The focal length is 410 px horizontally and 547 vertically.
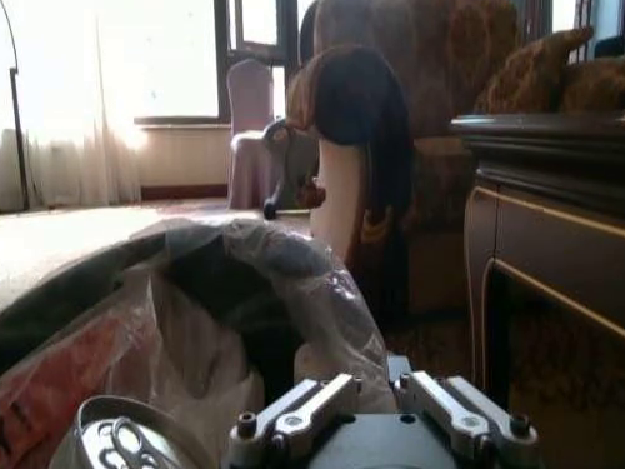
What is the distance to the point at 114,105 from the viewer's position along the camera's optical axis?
3.424m

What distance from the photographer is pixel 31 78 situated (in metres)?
3.345

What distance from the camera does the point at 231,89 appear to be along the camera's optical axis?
138.74 inches

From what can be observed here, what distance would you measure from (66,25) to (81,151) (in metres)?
0.730

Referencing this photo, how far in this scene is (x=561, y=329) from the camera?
1218 mm

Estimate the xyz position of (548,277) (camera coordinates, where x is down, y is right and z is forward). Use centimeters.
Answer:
(5.1, 37.8, 61.9)

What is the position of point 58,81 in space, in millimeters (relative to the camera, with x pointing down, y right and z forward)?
(-899, -1989, 3365)

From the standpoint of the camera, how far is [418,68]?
1.714m

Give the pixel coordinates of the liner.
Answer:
(195,304)

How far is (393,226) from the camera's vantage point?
1.220 m

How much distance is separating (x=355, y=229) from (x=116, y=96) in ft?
9.469

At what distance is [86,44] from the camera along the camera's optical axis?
131.40 inches

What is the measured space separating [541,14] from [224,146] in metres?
2.873

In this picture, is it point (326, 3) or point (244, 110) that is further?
point (244, 110)

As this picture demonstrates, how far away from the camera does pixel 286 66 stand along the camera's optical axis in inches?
147.48

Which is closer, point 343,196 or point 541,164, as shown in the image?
point 541,164

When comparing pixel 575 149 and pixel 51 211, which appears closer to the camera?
pixel 575 149

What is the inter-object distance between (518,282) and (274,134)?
2342 millimetres
